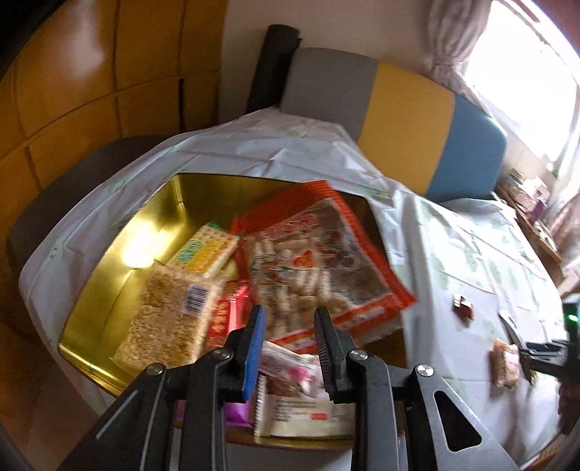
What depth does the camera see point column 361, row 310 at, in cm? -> roughly 16.6 cm
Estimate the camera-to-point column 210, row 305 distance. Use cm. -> roughly 16.3 cm
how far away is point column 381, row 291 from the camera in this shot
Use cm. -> roughly 17.2 cm
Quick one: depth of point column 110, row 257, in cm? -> roughly 16.6 cm
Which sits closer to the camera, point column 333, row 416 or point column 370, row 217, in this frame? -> point column 333, row 416
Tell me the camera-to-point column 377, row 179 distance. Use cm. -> roughly 42.5 cm
